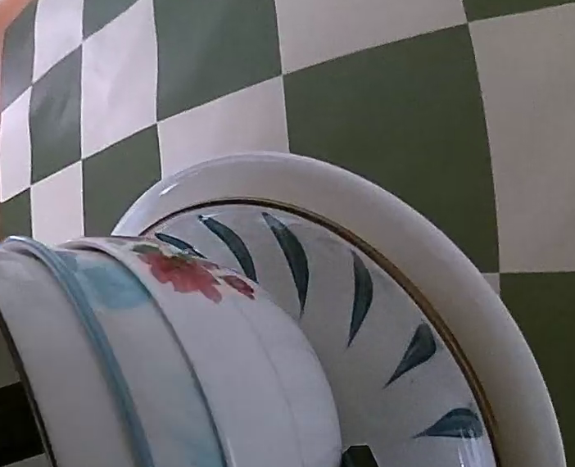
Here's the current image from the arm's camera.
**Which one is more in the foreground, point 12,406 or point 109,156?**
Point 12,406

**Which one is more in the foreground, point 39,175 or point 303,167?**
Point 303,167

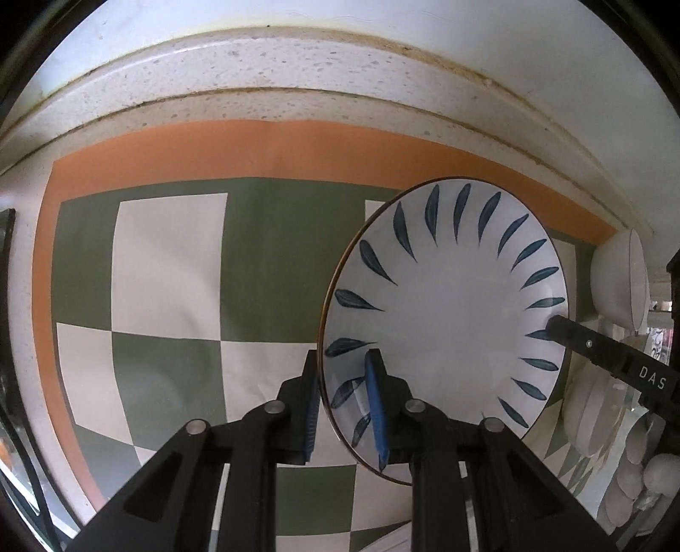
**Which one is more in the foreground, point 385,126 or point 212,403?**
Point 212,403

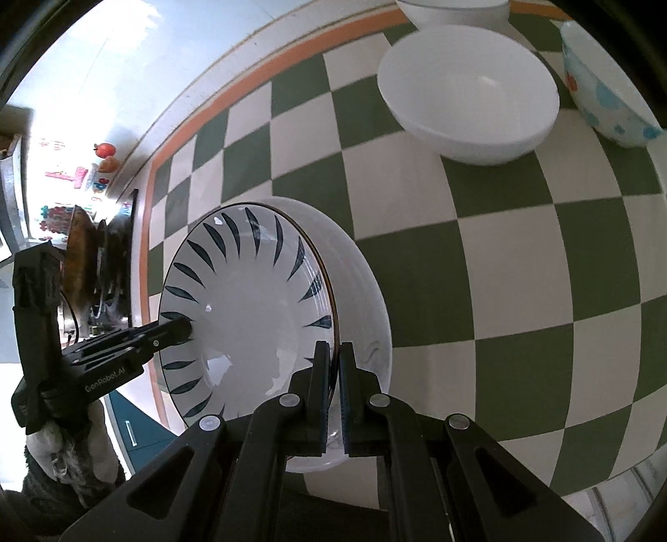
**Which one is more in the foreground, point 515,125 or point 428,447?**
Point 428,447

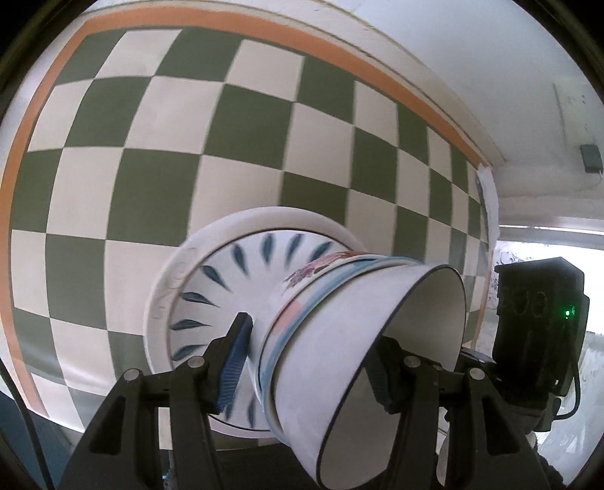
**Which one is more in the foreground, point 385,92 or point 458,179?**
Point 385,92

